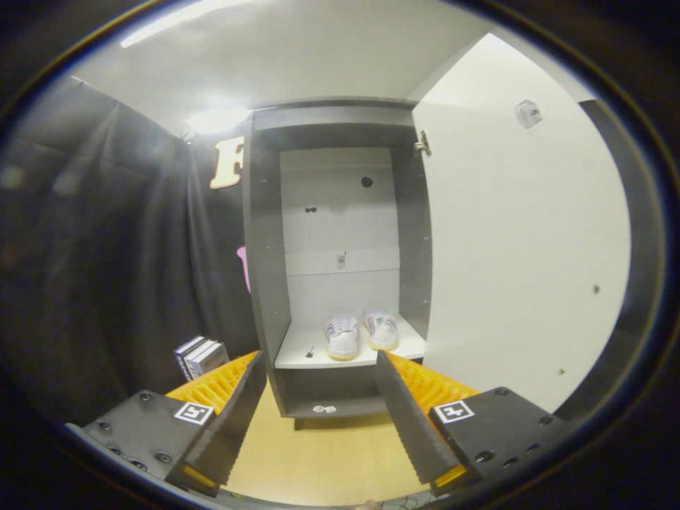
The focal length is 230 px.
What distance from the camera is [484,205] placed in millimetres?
275

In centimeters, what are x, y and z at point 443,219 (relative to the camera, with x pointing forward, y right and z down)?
(38.9, 18.8, -7.6)

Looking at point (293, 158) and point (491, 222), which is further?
point (293, 158)

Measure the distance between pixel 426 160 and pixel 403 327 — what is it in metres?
0.465

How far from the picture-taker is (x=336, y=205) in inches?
26.44

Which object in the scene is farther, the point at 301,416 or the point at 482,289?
the point at 301,416

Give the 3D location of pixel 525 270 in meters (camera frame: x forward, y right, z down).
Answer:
(0.207, 0.217, 0.018)

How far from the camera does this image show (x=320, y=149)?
650 mm

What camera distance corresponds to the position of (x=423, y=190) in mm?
468

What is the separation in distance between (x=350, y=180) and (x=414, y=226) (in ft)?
0.860

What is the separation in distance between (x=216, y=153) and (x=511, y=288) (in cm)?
122.9

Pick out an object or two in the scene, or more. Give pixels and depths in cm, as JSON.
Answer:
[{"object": "white shelf", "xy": [300, 350], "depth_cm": 46.6}, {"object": "shoe cabinet", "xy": [265, 284], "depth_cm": 44.8}]

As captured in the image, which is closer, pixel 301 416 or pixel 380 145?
pixel 301 416

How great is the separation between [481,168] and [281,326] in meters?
0.554

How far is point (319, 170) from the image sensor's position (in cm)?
65.9

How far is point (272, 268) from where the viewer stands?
1.707 feet

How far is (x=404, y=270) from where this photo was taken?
636 mm

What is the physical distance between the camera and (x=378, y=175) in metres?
0.667
